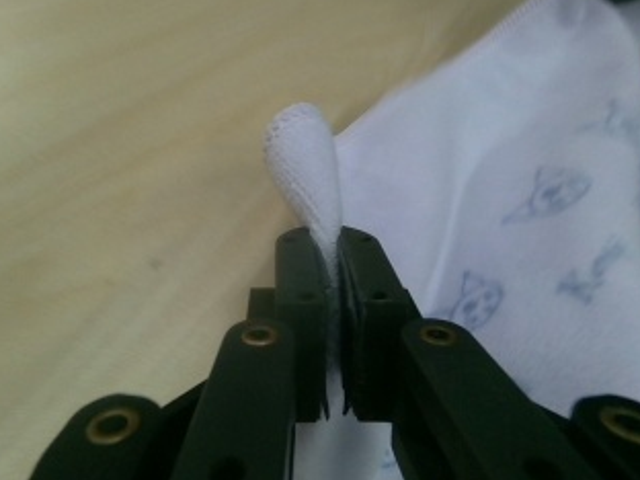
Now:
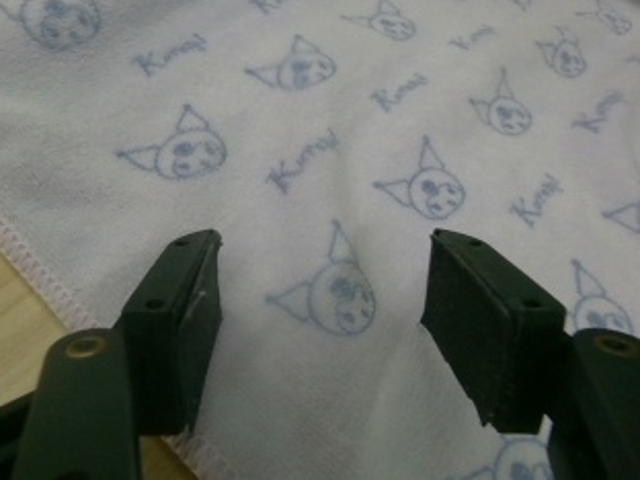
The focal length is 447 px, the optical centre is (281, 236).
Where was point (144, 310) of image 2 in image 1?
on the gripper
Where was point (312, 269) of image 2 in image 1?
hidden
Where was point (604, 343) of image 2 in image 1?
on the gripper
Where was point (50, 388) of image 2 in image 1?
on the gripper
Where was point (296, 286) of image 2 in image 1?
hidden
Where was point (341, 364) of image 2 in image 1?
out of view
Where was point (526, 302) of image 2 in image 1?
on the gripper
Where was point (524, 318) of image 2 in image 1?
on the gripper
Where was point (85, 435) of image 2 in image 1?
on the gripper
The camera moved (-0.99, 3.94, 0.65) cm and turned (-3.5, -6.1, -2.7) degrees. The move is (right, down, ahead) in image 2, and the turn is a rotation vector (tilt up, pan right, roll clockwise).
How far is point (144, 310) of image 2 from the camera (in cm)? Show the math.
In image 1: it moves with the camera, so can't triangulate
Depth ≈ 6.8 cm
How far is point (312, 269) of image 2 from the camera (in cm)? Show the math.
In image 1: hidden, so can't triangulate
Depth ≈ 10.3 cm
